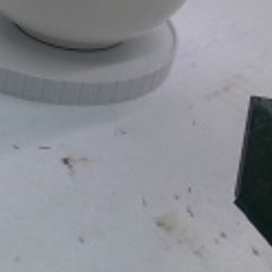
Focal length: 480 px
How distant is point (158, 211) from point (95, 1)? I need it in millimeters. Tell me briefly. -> Somewhere around 103 mm.
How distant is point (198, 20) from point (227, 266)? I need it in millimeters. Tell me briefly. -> Somewhere around 234 mm.
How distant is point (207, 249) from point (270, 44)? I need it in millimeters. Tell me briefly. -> Somewhere around 224 mm.
